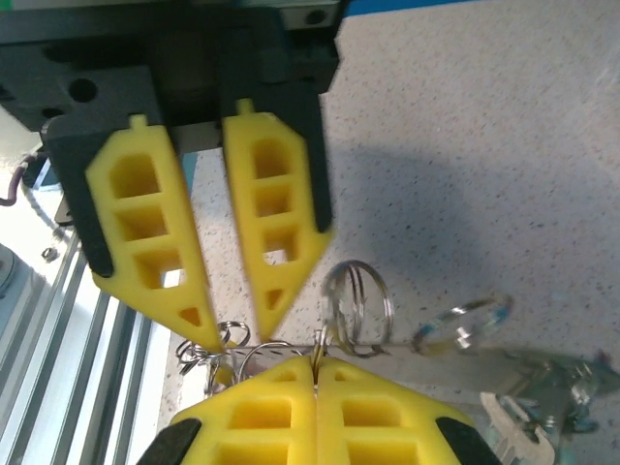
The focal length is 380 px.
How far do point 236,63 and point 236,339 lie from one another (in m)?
0.215

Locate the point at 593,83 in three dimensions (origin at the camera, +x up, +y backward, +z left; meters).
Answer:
(0.164, -0.403, -0.303)

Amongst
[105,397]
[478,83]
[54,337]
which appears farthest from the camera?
[478,83]

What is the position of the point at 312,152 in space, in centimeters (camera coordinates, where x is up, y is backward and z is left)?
(2.3, -10.3, 0.0)

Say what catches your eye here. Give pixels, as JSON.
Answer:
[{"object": "keyring", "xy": [356, 301]}]

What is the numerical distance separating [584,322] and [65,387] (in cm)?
36.3

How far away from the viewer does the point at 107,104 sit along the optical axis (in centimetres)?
9.0

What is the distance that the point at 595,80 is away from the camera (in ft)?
1.328

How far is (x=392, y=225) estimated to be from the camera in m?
0.318

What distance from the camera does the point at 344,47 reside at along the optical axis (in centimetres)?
48.9

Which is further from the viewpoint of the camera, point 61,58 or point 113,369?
point 113,369

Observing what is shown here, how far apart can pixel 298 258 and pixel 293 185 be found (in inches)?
0.79

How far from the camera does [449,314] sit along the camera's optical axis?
26.5 cm

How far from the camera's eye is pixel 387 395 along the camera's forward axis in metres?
0.071

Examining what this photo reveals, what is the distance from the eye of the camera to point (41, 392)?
0.262 metres

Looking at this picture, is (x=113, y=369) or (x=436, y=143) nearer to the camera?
(x=113, y=369)

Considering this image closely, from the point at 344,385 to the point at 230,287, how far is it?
0.765 feet

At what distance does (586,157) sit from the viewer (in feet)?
1.127
